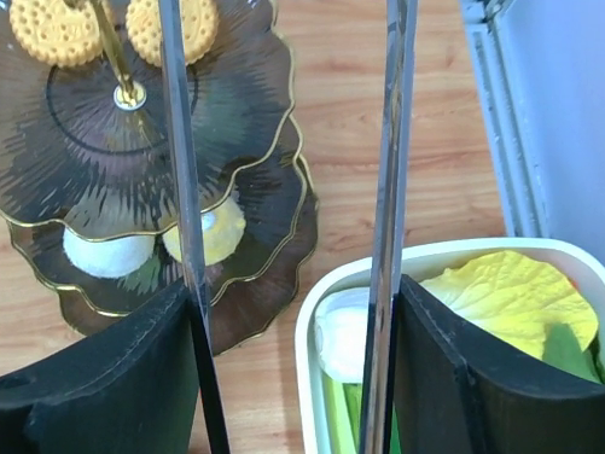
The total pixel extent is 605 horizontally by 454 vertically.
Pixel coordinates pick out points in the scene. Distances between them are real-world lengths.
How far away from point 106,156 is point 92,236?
0.142 feet

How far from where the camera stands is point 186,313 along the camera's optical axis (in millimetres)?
119

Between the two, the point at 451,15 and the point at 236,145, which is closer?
the point at 236,145

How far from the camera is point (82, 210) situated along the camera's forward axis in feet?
0.757

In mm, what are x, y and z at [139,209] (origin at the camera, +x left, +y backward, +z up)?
(75, -236, 8)

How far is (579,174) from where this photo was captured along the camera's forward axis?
1.684 feet

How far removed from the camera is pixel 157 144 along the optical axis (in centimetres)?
25.2

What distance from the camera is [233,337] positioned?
43.2 cm

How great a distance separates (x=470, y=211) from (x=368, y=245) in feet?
0.365

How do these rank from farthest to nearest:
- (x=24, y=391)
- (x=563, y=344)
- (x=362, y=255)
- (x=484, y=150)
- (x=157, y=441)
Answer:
(x=484, y=150), (x=362, y=255), (x=563, y=344), (x=157, y=441), (x=24, y=391)

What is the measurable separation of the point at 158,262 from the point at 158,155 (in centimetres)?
11.9

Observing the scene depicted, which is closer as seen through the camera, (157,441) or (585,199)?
(157,441)

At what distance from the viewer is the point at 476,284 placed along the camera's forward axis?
40.7 centimetres

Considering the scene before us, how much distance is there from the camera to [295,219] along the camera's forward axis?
0.349m

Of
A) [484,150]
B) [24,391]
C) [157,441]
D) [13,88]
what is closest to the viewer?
[24,391]

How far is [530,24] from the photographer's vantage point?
0.573 metres

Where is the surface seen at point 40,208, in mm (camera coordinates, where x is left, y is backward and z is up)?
(116, -227, 8)

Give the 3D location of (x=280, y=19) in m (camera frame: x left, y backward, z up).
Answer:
(0.024, -0.557, 0.224)

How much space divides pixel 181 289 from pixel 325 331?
0.907 ft

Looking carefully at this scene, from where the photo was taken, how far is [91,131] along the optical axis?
249 millimetres

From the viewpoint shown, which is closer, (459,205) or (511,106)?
(459,205)

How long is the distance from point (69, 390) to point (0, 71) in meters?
0.231

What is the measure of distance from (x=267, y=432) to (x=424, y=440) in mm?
382
